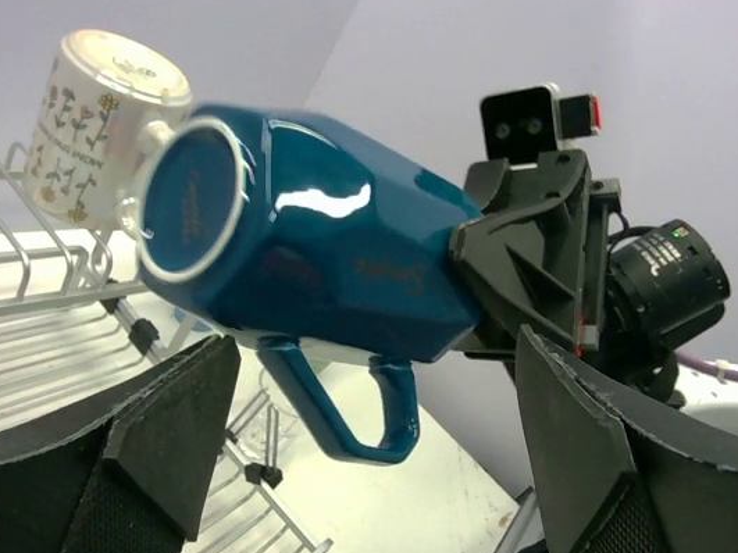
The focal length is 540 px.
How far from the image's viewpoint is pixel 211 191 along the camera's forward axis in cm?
14.0

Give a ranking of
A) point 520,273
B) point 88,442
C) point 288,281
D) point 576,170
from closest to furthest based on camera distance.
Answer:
1. point 88,442
2. point 288,281
3. point 520,273
4. point 576,170

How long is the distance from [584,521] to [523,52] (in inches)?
31.80

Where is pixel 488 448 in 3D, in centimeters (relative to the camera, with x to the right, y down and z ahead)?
(19.8, 28.4, 88.4)

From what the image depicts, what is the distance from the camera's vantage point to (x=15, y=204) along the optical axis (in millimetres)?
693

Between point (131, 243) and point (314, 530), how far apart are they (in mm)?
493

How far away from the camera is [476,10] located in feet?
2.667

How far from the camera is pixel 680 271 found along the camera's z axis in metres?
0.287

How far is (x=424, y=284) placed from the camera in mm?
175

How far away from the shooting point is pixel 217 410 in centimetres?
13.5

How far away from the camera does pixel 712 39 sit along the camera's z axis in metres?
0.651

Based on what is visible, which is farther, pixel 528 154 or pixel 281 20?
pixel 281 20

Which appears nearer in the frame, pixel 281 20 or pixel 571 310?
pixel 571 310

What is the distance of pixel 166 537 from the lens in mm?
106

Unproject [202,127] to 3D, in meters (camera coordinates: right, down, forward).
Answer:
(-0.044, -0.039, 0.145)

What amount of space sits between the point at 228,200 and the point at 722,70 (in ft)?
2.431

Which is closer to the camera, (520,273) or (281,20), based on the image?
(520,273)

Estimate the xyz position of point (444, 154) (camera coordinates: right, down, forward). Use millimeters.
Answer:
(122, -196, 872)

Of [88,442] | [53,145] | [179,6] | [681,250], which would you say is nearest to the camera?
[88,442]

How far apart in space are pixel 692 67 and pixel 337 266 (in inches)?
28.30

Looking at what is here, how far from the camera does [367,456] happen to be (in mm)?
188

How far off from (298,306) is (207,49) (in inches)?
29.01

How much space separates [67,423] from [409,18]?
910 mm
